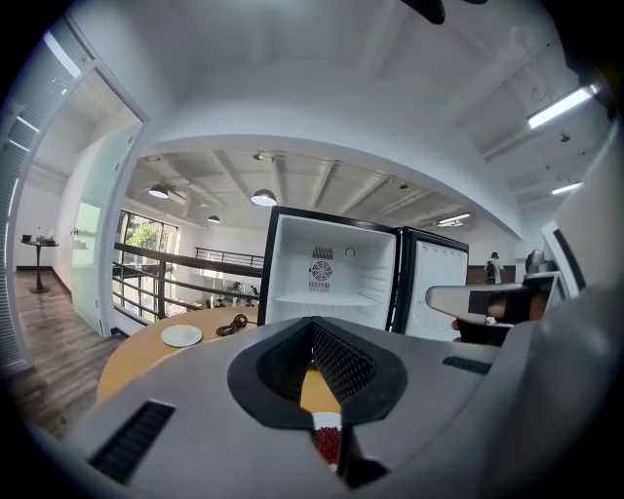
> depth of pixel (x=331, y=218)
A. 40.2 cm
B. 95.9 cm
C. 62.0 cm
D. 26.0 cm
A. 40.2 cm
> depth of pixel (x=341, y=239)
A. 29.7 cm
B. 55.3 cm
B. 55.3 cm
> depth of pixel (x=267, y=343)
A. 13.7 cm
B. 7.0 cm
B. 7.0 cm
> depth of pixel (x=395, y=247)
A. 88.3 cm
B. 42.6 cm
B. 42.6 cm
